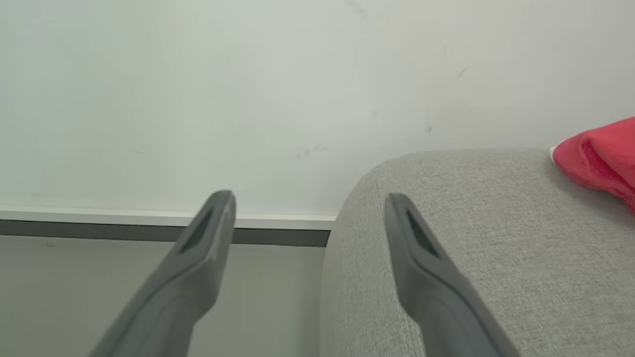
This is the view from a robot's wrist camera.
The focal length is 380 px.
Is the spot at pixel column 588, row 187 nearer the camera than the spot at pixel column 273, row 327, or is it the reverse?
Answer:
Between the spot at pixel column 588, row 187 and the spot at pixel column 273, row 327, the one more in the foreground is the spot at pixel column 588, row 187.
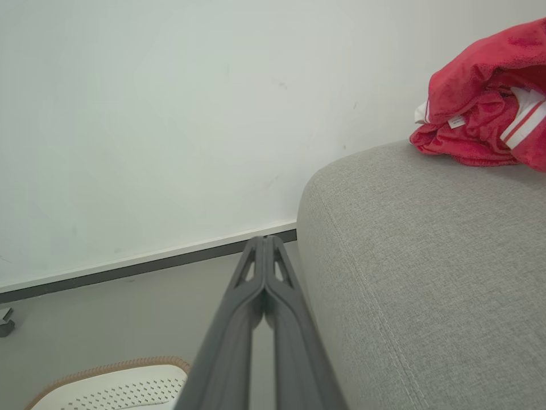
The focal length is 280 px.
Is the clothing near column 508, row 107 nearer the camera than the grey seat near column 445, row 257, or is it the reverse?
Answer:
Between the clothing near column 508, row 107 and the grey seat near column 445, row 257, the one more in the foreground is the grey seat.
